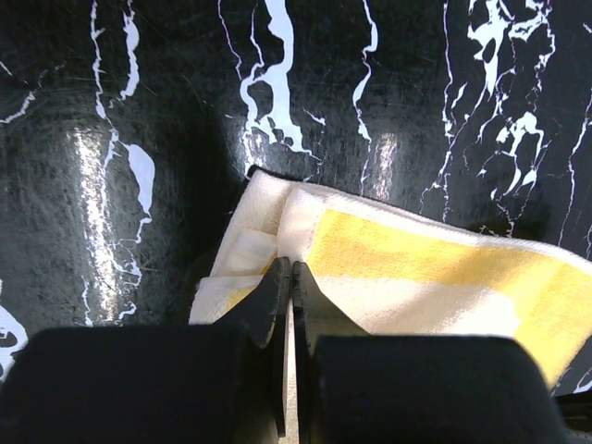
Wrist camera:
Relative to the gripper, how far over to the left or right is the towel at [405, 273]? 0.057m to the right to line up with the towel at [405, 273].
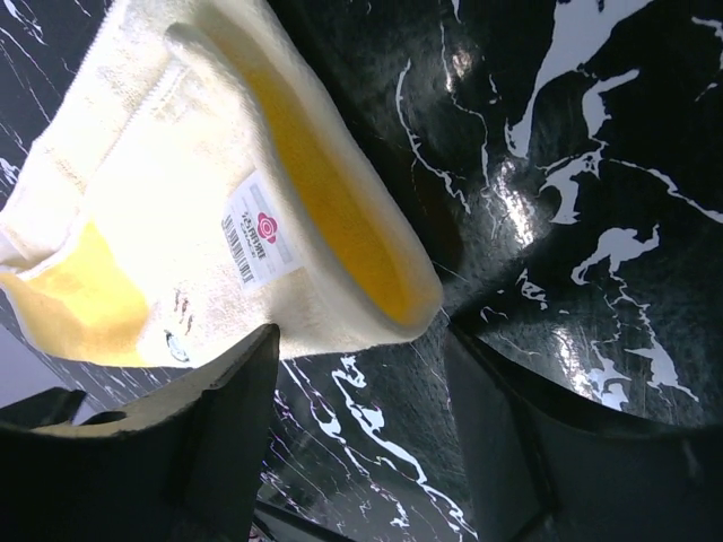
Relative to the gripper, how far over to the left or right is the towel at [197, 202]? 0.060m to the left to line up with the towel at [197, 202].
